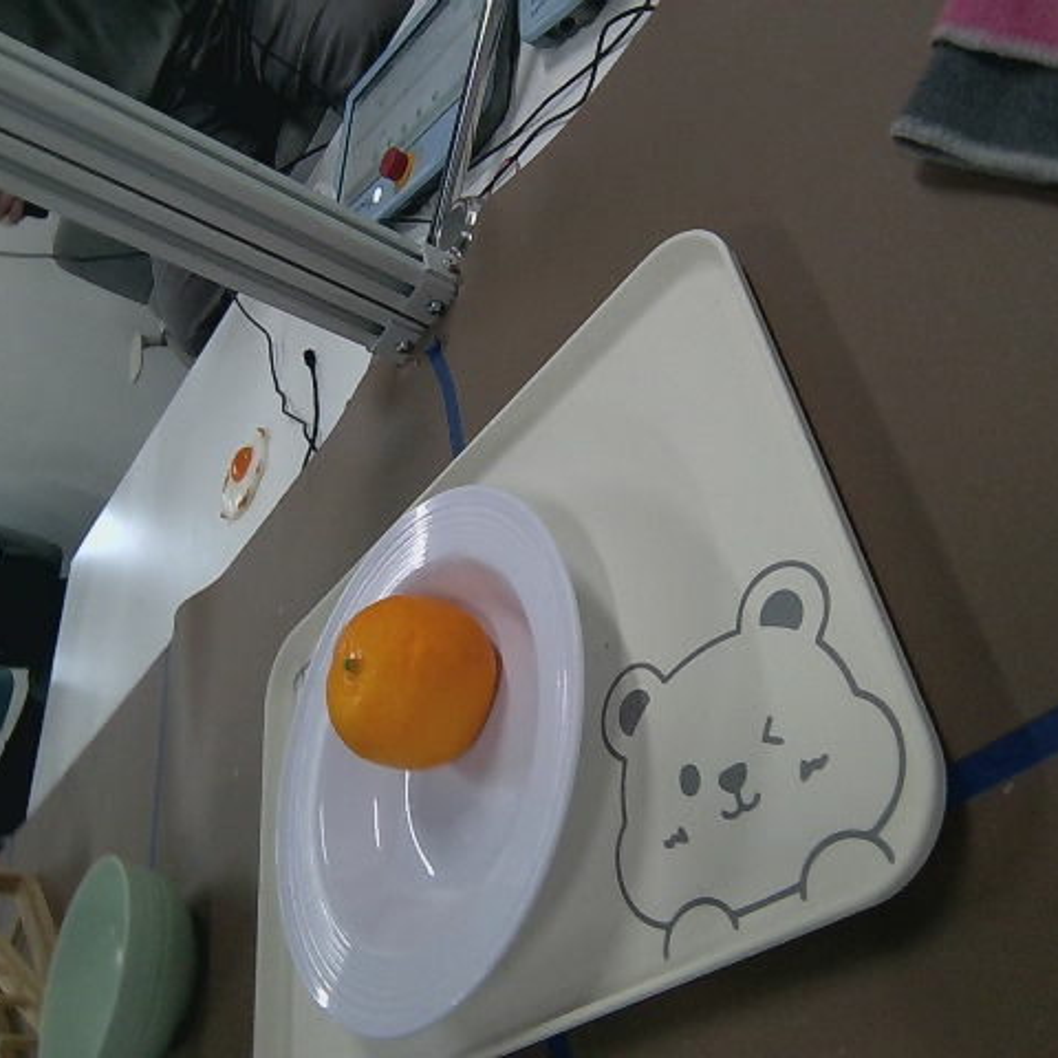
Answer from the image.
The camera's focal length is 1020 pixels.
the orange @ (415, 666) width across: 6.9cm.
